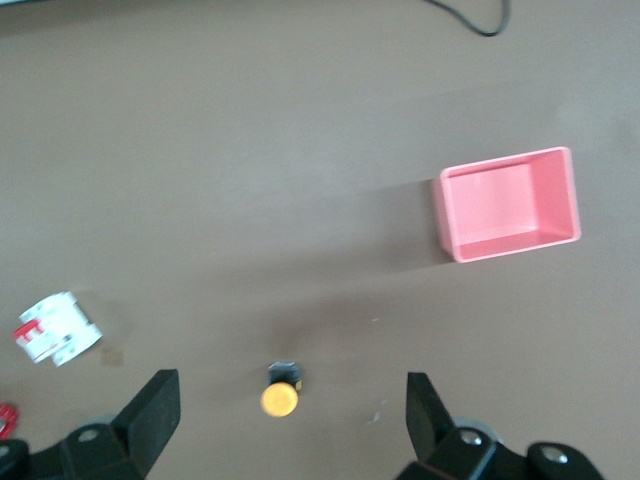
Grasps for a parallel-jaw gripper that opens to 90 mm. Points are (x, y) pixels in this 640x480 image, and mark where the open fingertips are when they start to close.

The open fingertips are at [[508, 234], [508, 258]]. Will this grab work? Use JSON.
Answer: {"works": true}

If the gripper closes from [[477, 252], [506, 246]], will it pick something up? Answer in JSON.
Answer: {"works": false, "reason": "too_narrow"}

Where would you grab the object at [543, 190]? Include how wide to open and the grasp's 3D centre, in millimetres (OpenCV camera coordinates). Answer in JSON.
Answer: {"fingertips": [[514, 232], [518, 256]], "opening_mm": 30, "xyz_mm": [238, 4, 473]}

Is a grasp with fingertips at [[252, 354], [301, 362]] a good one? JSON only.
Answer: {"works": false, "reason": "misses"}

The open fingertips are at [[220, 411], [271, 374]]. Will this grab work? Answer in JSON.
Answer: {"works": false, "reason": "finger_hits_object"}

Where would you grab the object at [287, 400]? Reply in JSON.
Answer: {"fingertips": [[257, 384], [305, 393]]}

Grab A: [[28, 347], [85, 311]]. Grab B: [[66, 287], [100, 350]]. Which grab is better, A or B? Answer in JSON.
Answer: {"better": "A", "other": "slips"}

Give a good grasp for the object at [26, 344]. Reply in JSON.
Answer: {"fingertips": [[41, 298], [72, 362]]}

